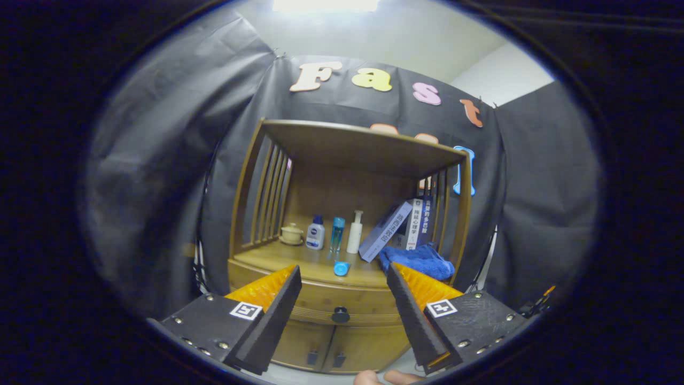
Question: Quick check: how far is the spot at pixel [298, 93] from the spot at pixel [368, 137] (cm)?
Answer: 67.6

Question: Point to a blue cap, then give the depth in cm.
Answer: [341, 269], 36.1 cm

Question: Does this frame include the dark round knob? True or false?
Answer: True

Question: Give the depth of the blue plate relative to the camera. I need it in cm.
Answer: Blue plate not visible

